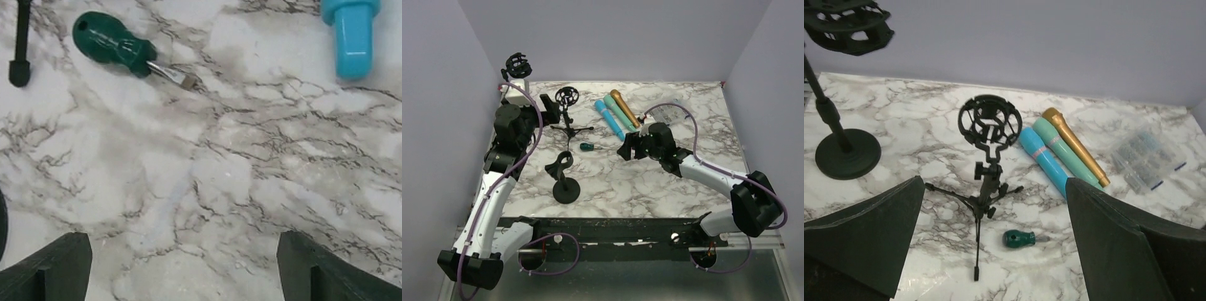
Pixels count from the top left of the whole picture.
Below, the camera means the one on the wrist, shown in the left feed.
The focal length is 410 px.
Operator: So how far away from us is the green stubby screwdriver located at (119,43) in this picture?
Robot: 0.284 meters
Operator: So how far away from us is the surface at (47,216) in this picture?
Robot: 0.314 meters
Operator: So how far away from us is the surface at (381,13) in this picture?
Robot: 0.249 meters
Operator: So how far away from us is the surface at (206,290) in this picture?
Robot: 0.255 meters
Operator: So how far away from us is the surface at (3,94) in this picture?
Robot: 0.356 meters
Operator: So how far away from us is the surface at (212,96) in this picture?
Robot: 0.280 meters
